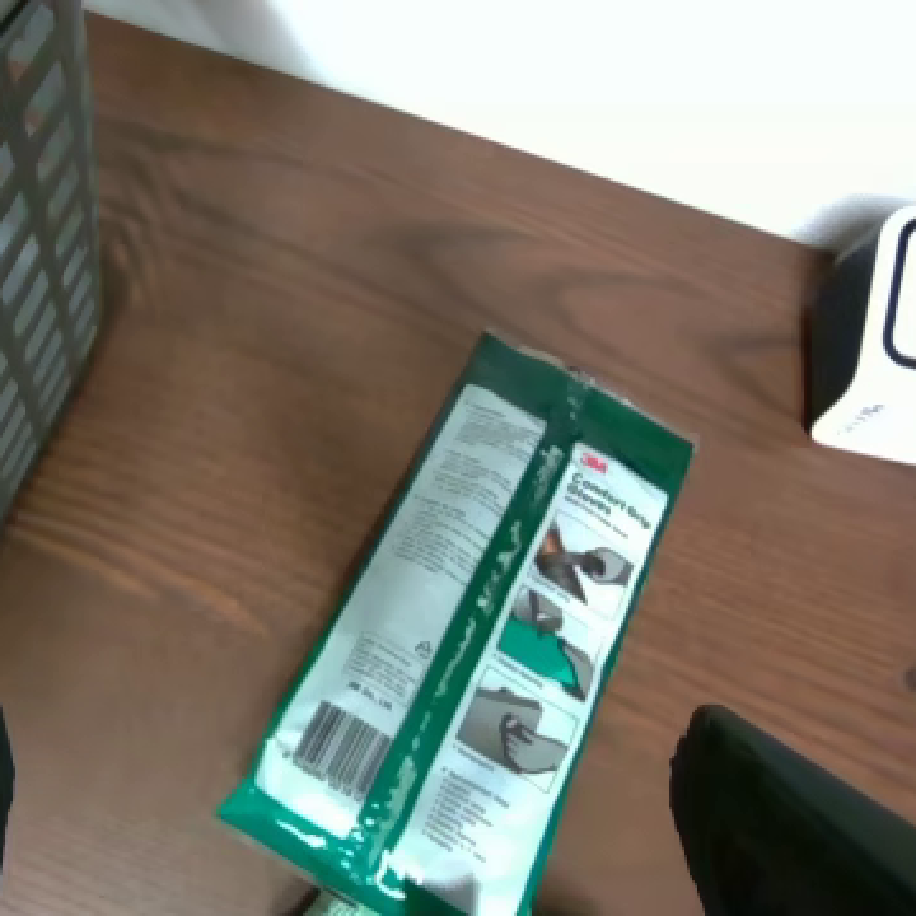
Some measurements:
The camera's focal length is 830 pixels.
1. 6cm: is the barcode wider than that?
no
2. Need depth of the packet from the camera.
36.3cm
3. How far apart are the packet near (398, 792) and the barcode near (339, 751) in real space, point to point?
3.1cm
